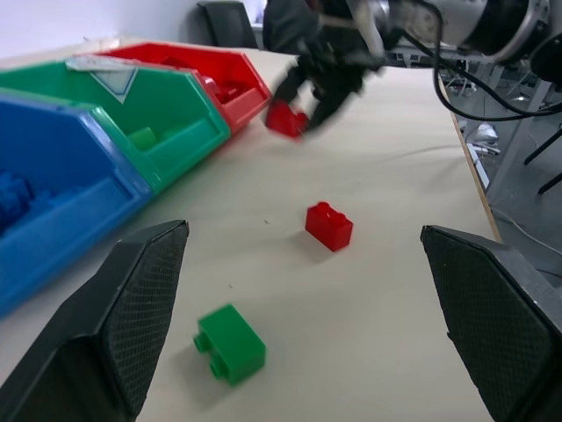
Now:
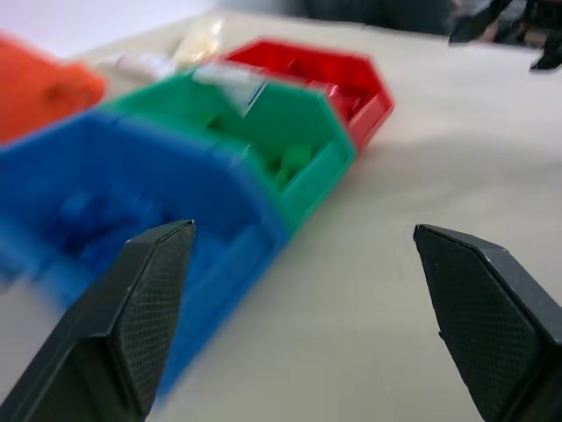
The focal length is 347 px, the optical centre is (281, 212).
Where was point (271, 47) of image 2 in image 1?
[157, 47]
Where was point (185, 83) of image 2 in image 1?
[59, 68]
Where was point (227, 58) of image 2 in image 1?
[110, 55]
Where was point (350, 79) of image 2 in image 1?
[230, 75]
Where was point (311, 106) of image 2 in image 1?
[182, 85]
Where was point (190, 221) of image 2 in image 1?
on the gripper
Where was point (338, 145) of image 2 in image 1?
[209, 120]
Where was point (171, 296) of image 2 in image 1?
on the gripper
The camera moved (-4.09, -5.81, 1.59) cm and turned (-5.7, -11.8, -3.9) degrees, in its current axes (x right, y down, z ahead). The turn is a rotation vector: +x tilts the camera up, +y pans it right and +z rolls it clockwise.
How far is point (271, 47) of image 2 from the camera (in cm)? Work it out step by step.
Same point in image 1: (157, 47)
Lens distortion: small
With the camera's turn undone = (157, 47) rotated by (5.7, 11.8, 3.9) degrees = (241, 6)
Shift in y = 6 - 47 = -41 px
Pixels from centre = 6 - 212 = -206 px
Depth = (focal length · move down - pixels from centre · move ahead) / shift = (347 · (-5.81) - (-206) · 1.59) / (-41) = (-2016.07 - (-327.54)) / (-41) = -1688.53 / (-41) = 41.2 cm
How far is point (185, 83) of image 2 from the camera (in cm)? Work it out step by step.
Same point in image 1: (59, 68)
Lens distortion: small
With the camera's turn undone = (59, 68) rotated by (5.7, 11.8, 3.9) degrees = (152, 31)
Shift in y = 31 - 83 = -52 px
Pixels from centre = 31 - 212 = -181 px
Depth = (focal length · move down - pixels from centre · move ahead) / shift = (347 · (-5.81) - (-181) · 1.59) / (-52) = (-2016.07 - (-287.79)) / (-52) = -1728.28 / (-52) = 33.2 cm
